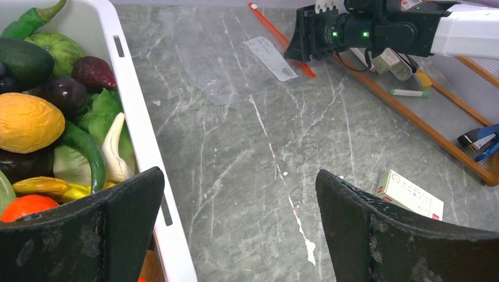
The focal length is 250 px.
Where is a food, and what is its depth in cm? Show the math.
Location: (32, 118)
Edges: (32, 96), (32, 151)
Apparent size = 151 - 96 = 55 px
Actual size ≈ 5.4 cm
Depth = focal length · actual size / apparent size = 250 · 5.4 / 55 = 24.5 cm
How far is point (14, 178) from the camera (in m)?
0.247
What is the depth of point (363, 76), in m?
0.594
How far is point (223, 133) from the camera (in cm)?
45.6
